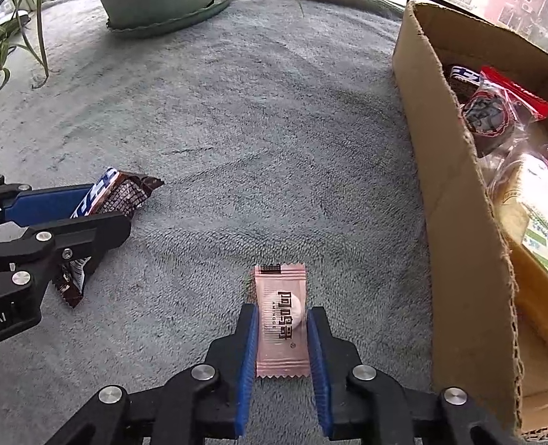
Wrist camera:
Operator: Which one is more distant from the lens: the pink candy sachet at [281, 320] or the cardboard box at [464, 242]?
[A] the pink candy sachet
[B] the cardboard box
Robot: [A]
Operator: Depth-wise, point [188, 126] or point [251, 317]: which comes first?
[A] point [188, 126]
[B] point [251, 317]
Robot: [B]
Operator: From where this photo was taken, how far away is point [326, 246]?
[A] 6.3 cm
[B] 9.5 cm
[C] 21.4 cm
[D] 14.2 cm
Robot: [D]
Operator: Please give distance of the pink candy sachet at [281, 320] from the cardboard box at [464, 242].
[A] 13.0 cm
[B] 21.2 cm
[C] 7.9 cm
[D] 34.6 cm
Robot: [C]
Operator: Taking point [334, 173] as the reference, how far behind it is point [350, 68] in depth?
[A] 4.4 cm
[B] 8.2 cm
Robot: [A]
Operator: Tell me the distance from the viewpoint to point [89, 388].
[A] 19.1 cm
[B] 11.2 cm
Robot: [B]
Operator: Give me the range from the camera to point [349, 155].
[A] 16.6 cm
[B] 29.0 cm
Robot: [A]
